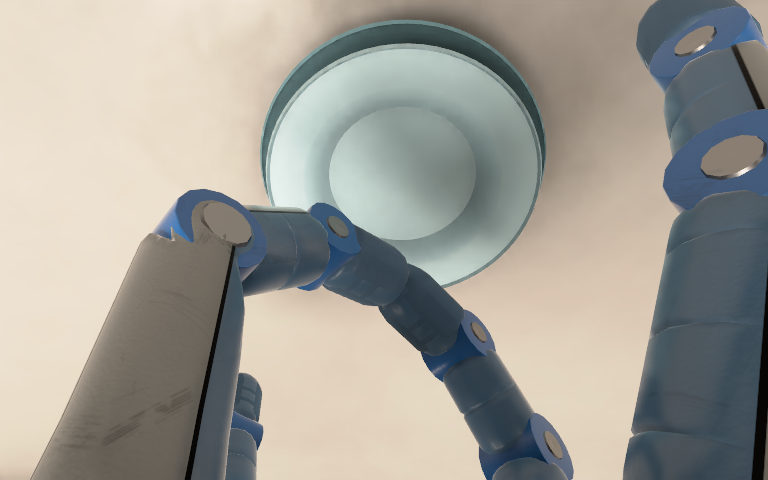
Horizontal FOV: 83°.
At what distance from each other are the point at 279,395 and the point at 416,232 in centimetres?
16.5

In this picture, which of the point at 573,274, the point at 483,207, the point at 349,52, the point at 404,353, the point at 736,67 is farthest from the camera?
the point at 404,353

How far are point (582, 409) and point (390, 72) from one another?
25.5 centimetres

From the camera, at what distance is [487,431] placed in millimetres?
114

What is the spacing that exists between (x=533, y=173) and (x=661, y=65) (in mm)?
74

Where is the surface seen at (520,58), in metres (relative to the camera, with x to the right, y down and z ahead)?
(0.051, -0.068, 0.164)

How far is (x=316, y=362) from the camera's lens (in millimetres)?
261

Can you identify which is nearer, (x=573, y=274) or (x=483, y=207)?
(x=483, y=207)

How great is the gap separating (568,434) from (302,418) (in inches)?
7.22

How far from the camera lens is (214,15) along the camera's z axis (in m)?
0.157

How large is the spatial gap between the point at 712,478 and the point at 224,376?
5.4cm

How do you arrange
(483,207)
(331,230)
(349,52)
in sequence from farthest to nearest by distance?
1. (483,207)
2. (349,52)
3. (331,230)

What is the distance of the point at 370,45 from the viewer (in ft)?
0.473

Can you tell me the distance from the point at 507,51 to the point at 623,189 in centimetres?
8.4

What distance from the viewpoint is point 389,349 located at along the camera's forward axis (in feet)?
0.834

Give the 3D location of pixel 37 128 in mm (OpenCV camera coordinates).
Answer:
(-145, -47, 181)

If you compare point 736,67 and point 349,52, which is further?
point 349,52

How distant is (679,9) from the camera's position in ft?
0.284

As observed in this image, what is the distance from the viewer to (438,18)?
0.156m

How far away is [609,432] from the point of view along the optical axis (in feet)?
0.978

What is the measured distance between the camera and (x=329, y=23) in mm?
158

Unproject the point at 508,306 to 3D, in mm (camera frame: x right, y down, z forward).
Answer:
(67, 36, 234)
